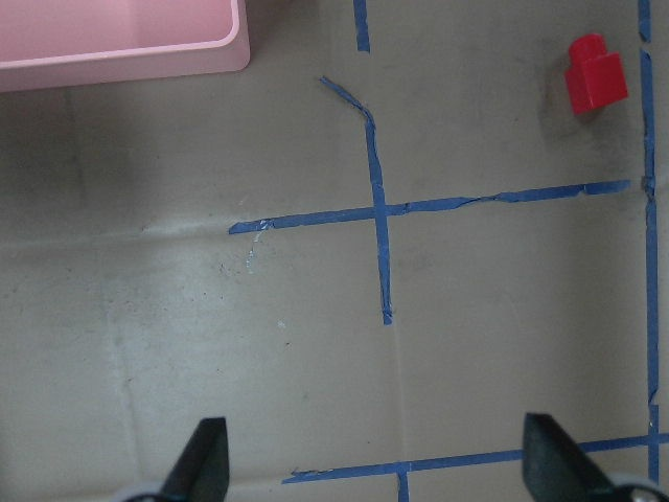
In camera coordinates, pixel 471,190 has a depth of 42 cm.
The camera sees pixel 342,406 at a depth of 45 cm.
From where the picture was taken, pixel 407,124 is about 42 cm away.
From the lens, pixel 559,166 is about 42 cm away.
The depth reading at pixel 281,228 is 43 cm.
